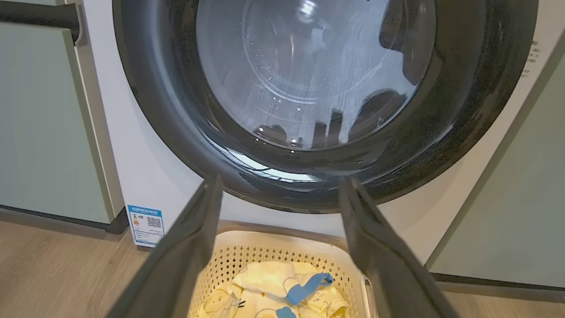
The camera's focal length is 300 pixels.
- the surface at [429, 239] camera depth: 55.7 centimetres
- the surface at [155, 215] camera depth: 58.6 centimetres
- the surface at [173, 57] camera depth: 38.4 centimetres
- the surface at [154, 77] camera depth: 38.9 centimetres
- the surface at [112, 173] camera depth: 54.3 centimetres
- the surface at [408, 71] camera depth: 38.3 centimetres
